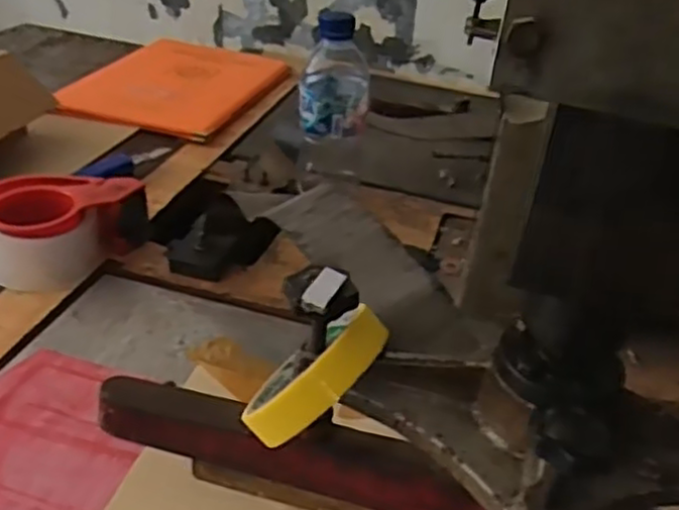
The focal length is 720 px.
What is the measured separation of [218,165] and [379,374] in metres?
0.586

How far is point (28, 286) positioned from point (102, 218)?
0.089 meters

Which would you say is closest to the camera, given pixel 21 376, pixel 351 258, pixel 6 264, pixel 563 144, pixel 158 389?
pixel 563 144

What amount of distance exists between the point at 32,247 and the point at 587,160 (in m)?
0.524

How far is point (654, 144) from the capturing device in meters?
0.261

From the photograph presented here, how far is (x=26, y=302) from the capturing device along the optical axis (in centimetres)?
63.2

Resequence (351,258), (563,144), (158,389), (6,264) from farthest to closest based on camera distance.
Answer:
(6,264), (351,258), (158,389), (563,144)

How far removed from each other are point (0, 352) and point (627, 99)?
513 mm

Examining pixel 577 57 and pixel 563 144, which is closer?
pixel 577 57

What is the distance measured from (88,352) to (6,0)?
1.750 meters

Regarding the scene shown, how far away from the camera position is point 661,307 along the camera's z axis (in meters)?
0.293

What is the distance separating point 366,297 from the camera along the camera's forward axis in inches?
17.55

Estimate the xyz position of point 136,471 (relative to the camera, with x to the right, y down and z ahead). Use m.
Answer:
(-0.136, 0.145, 0.482)

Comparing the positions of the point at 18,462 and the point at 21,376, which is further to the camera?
the point at 21,376

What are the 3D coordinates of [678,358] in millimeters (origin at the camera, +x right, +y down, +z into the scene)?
(310, 94, 652)

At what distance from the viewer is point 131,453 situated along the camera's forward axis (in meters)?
0.499

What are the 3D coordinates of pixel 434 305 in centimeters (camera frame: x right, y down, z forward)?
(5.9, 3.1, 44.4)

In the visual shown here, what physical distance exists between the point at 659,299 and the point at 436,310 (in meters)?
0.167

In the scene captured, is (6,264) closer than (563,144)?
No

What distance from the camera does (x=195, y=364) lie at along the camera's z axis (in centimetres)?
58.4

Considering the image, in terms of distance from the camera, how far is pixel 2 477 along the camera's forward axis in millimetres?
469

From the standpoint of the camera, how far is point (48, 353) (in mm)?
573

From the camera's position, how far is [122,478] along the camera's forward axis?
0.481 m
